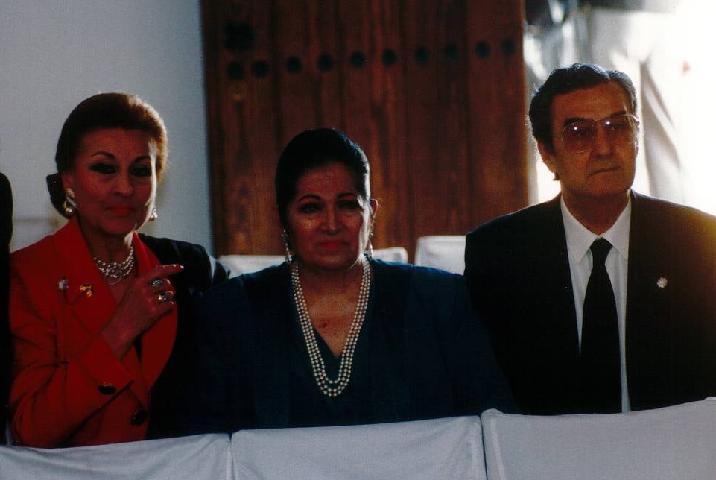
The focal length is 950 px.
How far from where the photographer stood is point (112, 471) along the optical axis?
1.53m

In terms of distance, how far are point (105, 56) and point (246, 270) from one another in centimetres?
135

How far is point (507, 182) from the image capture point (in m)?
3.57

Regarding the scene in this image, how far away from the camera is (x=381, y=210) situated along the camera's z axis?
3.63 metres

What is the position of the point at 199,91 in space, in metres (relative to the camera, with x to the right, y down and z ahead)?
(-0.64, -0.60, 3.76)

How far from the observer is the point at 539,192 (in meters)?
3.73

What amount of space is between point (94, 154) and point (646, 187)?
2.46 metres

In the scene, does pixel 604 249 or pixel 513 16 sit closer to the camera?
pixel 604 249

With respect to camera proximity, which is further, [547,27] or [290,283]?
[547,27]

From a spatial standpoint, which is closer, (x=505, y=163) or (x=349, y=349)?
(x=349, y=349)

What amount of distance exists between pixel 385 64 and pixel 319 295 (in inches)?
69.5

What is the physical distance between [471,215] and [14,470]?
2339 millimetres

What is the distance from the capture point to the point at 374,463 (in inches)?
61.2

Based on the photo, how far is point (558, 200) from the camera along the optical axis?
2284 millimetres

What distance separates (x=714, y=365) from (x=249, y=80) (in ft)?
6.82

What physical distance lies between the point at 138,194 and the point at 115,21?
1702 millimetres

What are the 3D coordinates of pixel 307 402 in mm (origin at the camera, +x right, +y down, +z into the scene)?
(-102, 327, 1914)

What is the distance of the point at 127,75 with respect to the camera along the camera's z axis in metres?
3.55

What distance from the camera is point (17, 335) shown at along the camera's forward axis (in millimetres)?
1903

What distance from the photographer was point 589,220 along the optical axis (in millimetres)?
2213

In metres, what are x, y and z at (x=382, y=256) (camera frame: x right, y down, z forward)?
(0.07, 0.05, 2.67)
